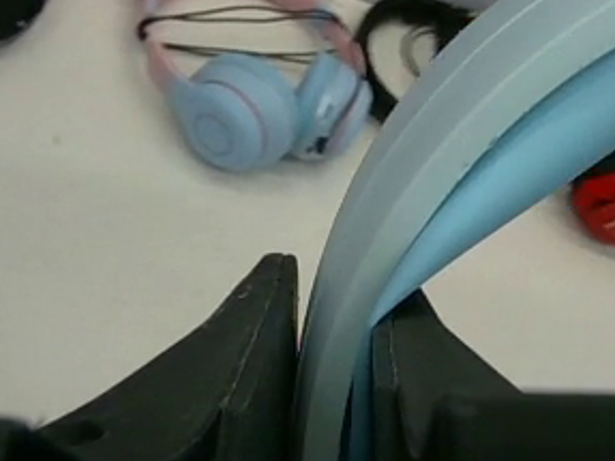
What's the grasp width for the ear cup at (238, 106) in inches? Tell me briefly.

In reality, the ear cup at (238, 106) is 3.3 inches wide.

